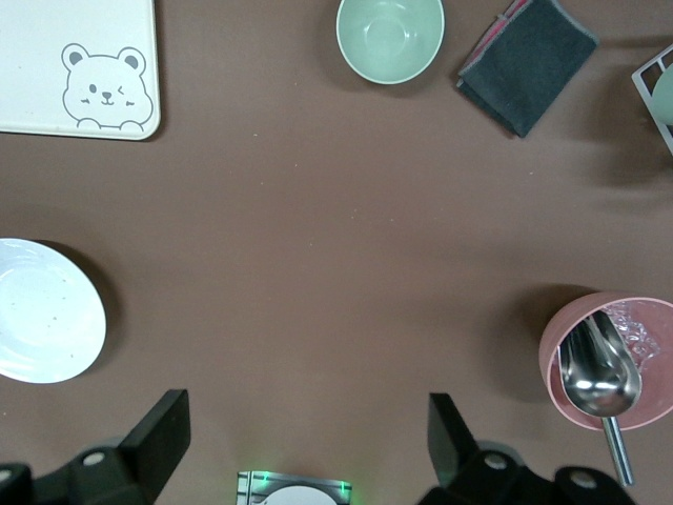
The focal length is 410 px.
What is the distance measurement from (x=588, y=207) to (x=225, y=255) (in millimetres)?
511

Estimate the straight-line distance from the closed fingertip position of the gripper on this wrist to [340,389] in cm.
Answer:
50.5

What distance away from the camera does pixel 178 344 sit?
0.624 m

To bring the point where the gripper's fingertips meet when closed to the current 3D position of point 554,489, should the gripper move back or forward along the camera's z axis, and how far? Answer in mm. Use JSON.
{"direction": "back", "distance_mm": 65}

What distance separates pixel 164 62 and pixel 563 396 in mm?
692

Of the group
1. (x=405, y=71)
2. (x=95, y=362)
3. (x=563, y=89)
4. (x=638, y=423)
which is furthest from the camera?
(x=95, y=362)

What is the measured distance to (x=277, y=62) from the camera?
20.09 inches

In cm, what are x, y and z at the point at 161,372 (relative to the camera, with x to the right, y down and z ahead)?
(-28.1, 18.7, 63.9)

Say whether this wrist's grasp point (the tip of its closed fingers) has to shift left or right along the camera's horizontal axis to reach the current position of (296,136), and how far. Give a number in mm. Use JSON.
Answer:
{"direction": "left", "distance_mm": 46}

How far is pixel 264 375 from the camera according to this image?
638 mm

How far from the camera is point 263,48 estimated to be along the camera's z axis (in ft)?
1.661

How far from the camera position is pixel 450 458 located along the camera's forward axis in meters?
0.120

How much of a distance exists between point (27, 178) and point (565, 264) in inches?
30.00

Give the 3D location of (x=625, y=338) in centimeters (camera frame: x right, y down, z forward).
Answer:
(41.0, 12.1, 57.8)

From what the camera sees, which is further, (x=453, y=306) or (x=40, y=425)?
(x=40, y=425)

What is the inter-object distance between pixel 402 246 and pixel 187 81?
14.06 inches

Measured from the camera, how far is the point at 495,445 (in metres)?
0.672

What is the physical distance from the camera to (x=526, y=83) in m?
0.502

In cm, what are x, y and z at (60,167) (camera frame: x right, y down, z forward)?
(-38.0, -11.8, 54.9)

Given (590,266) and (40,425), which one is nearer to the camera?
(590,266)

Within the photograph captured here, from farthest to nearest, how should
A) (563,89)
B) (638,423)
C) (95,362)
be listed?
(95,362) > (638,423) > (563,89)

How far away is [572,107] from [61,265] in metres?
0.723

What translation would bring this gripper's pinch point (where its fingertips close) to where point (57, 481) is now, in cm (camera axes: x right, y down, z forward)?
(-6.1, -0.2, -6.1)

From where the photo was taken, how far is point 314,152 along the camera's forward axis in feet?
1.775

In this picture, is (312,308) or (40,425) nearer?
(312,308)

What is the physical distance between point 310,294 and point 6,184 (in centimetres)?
44.6

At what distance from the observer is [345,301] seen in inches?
23.67
